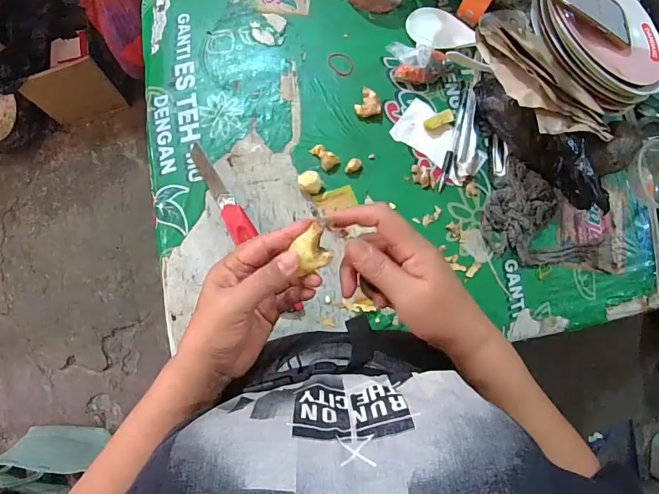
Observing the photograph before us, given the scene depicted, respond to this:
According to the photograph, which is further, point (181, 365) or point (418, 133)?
point (418, 133)

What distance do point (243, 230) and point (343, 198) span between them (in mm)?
127

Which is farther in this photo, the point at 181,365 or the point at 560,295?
the point at 560,295

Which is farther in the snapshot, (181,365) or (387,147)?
(387,147)

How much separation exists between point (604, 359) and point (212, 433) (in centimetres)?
152.0

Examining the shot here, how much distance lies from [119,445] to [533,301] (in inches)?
19.88

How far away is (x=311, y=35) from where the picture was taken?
0.56 metres

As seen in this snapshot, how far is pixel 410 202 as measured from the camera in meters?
0.55

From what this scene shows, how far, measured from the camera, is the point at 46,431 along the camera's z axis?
1.22 meters

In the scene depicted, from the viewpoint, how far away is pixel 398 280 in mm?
341

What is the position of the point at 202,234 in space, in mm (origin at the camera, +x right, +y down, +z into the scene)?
(-152, -16, 524)

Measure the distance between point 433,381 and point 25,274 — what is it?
1493mm

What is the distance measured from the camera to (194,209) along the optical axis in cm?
52.9

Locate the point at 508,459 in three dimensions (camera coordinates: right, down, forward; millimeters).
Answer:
(104, 113, 213)

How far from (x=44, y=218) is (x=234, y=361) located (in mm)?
1317

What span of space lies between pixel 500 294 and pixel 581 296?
130 mm

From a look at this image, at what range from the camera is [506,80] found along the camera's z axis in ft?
1.46

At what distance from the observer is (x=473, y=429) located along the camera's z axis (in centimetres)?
23.3

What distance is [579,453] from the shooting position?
0.34 m

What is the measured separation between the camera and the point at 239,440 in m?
0.24

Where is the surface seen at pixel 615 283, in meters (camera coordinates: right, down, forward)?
(0.413, 0.041, 0.544)
